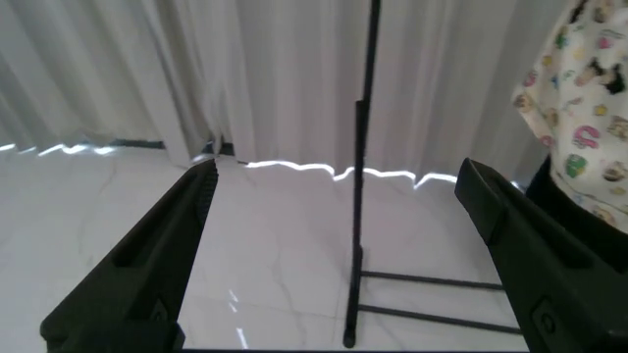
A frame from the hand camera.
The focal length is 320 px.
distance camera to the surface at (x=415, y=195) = 1.60 m.
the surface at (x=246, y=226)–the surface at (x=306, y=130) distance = 0.58 m.
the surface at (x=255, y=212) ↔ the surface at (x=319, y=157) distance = 0.47 m.
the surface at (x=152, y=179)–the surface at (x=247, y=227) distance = 0.68 m.
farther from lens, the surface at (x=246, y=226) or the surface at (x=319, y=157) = The surface at (x=319, y=157).
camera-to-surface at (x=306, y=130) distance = 1.67 m.
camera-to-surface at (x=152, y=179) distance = 1.74 m.
